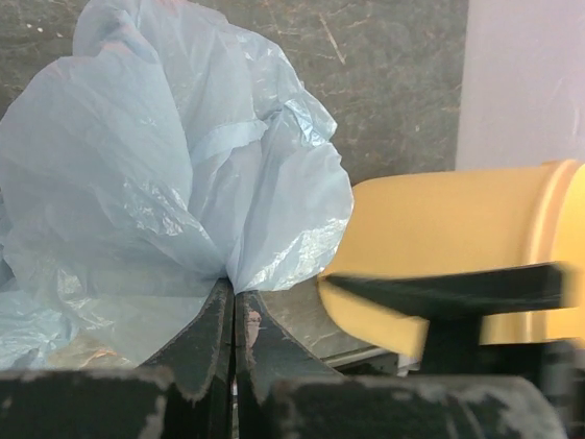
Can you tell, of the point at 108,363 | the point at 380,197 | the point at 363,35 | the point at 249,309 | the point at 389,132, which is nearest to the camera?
the point at 249,309

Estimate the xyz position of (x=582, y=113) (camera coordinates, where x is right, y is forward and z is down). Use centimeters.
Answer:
(43.9, 74.4, -16.2)

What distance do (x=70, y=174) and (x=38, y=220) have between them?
2.3 cm

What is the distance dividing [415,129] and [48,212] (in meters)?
0.641

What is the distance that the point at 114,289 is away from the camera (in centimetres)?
15.0

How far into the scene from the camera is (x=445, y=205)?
45.1 centimetres

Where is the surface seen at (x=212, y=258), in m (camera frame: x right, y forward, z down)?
(-0.025, 0.137, 0.012)

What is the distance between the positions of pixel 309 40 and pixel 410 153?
265 millimetres

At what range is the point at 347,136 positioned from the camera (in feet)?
1.912

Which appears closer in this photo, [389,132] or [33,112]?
[33,112]

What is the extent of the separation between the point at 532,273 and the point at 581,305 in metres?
0.372

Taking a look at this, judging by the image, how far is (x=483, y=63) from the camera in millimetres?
841

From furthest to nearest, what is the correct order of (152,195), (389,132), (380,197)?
(389,132) > (380,197) > (152,195)

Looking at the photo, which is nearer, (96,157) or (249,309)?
(249,309)

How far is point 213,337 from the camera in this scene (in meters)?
0.091

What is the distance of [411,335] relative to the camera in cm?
47.1

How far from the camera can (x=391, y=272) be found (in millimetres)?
464

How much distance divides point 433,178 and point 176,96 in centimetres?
38.7

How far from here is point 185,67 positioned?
159mm

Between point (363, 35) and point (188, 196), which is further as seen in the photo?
point (363, 35)

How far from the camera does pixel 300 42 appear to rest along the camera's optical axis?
0.509 metres

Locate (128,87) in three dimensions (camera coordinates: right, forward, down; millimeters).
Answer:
(-53, 141, -43)

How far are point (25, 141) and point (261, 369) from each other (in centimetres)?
11.9
